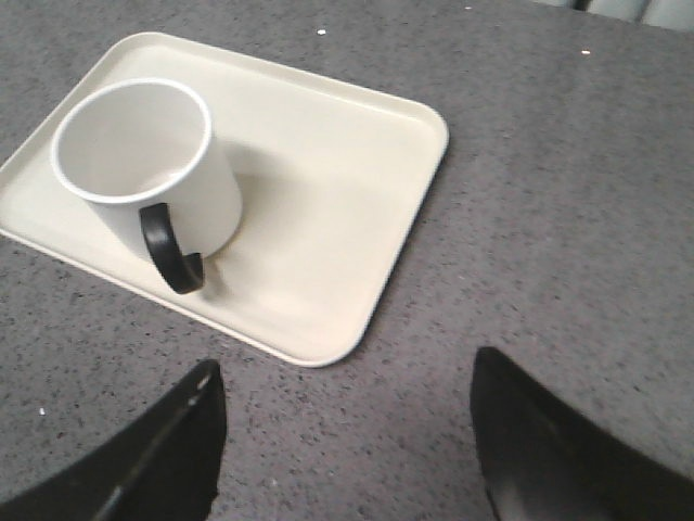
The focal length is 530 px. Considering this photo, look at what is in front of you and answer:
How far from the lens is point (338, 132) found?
41.7 centimetres

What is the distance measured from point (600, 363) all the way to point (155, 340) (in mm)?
272

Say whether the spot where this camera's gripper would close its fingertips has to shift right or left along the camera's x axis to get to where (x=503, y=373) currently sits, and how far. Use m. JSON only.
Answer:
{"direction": "right", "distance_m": 0.027}

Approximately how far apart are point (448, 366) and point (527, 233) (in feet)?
0.358

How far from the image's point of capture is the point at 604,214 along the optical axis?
36.4cm

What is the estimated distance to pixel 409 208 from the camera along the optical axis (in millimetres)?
374

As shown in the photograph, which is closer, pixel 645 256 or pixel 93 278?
pixel 645 256

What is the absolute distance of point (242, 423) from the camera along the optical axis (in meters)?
0.313

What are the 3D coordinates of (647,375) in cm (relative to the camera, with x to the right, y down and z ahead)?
(17.4, 7.3, 30.9)

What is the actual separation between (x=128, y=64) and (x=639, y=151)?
0.424m

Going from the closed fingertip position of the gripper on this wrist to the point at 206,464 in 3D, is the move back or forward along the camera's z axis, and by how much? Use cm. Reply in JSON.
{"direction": "back", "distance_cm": 1.9}

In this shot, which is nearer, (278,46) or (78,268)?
(78,268)

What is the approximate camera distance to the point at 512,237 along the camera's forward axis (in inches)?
14.20

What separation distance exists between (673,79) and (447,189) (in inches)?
8.15

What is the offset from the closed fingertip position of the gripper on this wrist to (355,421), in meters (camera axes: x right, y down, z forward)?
(0.004, 0.068, 0.192)

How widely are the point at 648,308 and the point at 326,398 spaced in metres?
0.203

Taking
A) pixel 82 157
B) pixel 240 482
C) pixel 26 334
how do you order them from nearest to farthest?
pixel 240 482
pixel 82 157
pixel 26 334

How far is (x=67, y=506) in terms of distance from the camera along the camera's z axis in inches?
2.55

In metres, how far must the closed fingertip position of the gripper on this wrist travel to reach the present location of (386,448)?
0.201

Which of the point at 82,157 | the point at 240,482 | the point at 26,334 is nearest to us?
the point at 240,482

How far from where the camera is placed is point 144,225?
0.287 m

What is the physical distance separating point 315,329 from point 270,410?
5.5cm

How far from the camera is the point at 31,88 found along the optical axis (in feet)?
1.561

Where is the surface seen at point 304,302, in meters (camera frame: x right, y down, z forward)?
(-0.026, 0.035, 0.346)

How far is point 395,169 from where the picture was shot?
394 mm

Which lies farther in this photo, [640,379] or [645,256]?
[645,256]

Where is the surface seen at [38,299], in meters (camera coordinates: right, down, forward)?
(-0.207, 0.035, 0.366)
